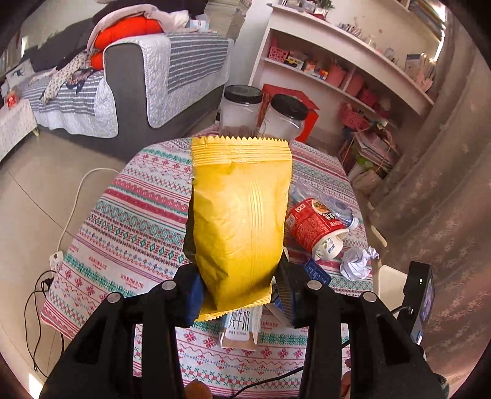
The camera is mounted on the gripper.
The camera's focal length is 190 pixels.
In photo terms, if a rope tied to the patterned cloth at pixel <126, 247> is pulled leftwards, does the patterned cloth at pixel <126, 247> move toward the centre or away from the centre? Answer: Away from the centre
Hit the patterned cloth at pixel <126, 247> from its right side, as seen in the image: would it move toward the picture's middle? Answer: No
